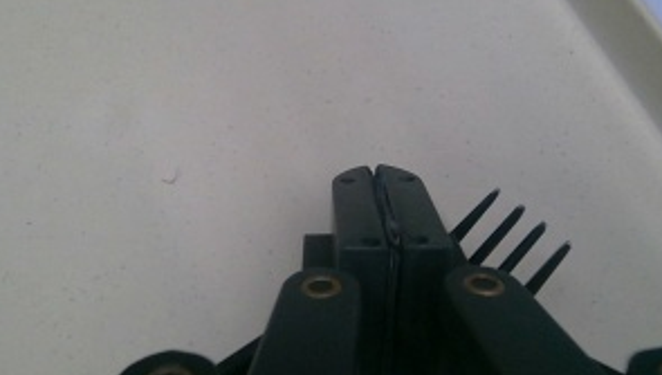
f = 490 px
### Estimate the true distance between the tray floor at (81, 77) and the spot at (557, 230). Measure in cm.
13.1 centimetres

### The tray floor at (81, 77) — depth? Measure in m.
0.133 metres

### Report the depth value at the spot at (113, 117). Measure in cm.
12.9 centimetres

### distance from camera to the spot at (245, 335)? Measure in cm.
11.0 centimetres

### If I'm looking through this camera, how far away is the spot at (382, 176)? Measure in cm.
9.7 centimetres

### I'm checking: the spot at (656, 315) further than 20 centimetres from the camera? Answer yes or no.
No

